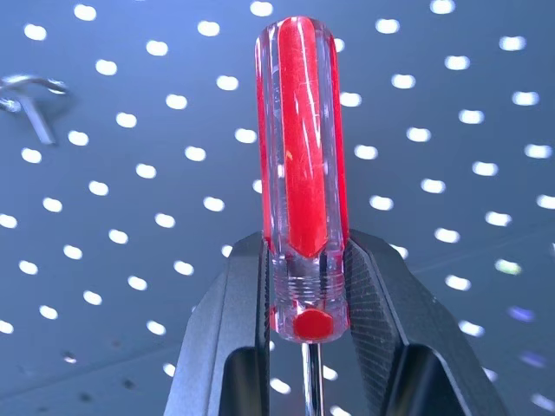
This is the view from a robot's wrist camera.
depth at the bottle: can't see any bottle
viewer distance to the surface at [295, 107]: 9.0 centimeters
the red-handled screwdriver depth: 9.0 centimeters
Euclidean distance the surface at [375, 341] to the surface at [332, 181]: 4.1 centimeters
